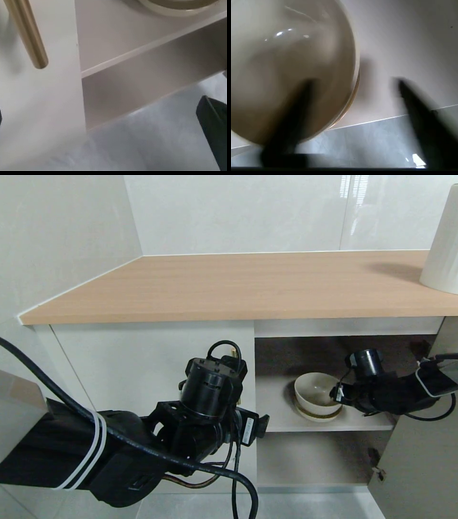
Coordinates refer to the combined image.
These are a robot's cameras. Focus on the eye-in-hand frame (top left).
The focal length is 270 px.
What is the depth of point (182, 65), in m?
0.611
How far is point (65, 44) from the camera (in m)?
0.226
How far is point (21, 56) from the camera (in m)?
0.211
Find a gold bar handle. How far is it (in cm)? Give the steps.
Location: (20, 17)
Opposite edges: (11, 20), (32, 11)
Size in the image = sqrt((32 - 11)^2 + (20 - 11)^2) = 23 px
Actual size ≈ 1.2 cm
Distance from the camera = focal length * actual size / size in the image = 270 * 1.2 / 23 = 14.1 cm
